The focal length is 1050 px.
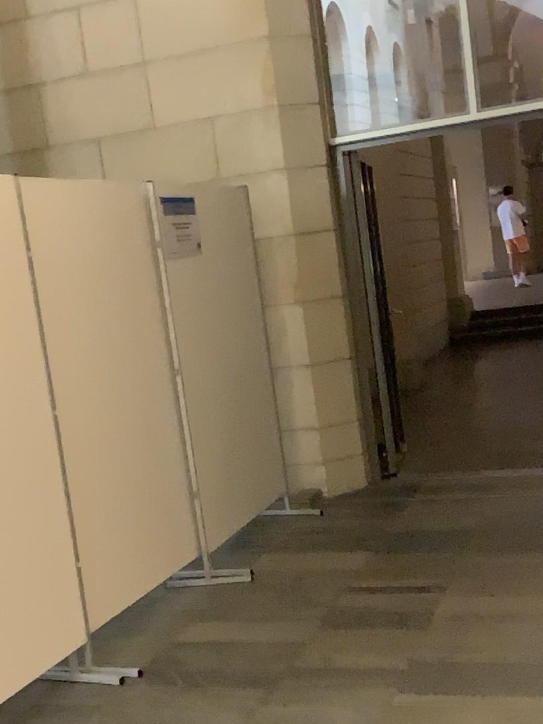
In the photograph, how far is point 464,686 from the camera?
3512 millimetres

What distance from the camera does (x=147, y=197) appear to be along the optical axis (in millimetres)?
4794

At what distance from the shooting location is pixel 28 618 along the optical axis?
3771mm

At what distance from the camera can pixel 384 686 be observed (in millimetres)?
3596

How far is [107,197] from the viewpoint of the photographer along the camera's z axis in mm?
4525

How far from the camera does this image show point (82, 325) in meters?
4.26

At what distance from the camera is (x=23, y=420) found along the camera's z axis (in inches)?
150

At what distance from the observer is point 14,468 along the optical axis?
3742mm

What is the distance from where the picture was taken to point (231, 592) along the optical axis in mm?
4835
